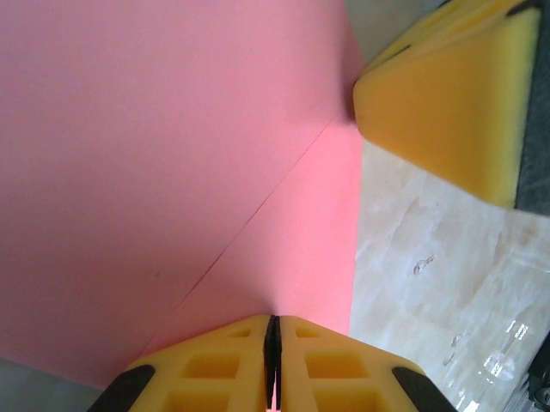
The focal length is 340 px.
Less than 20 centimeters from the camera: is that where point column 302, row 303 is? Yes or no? yes
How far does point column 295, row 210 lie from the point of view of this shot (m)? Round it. Roughly 0.09 meters from the viewpoint.
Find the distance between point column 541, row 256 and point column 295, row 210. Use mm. Looks like 230 millimeters.
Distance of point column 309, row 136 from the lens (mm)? Around 86 millimeters.
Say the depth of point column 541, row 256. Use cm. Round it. Depth: 23 centimeters.
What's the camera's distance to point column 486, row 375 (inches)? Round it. About 9 inches from the camera.
